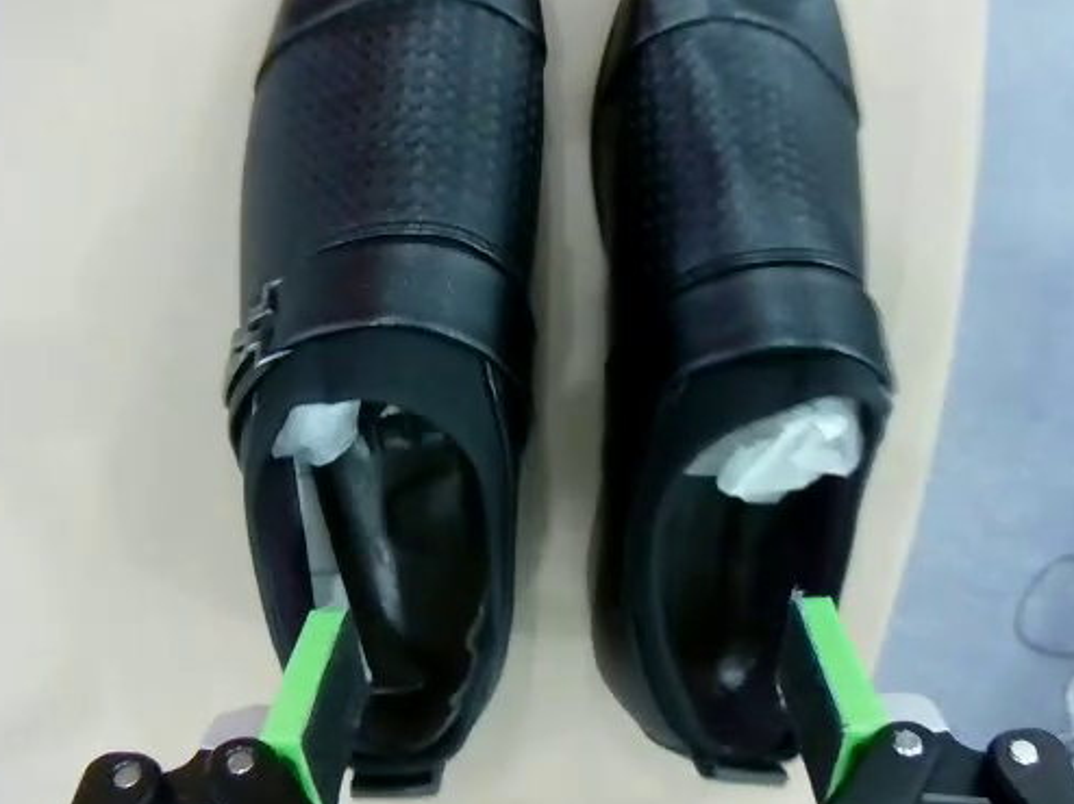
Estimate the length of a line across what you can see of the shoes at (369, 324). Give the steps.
Physical span ≈ 7.1 cm
Opposite edges: (240, 319), (533, 331)
Apparent span = sqrt((533 - 240)^2 + (331 - 319)^2) = 293 px
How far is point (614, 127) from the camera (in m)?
0.223
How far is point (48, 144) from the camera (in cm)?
22.0
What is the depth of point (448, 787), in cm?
29.4
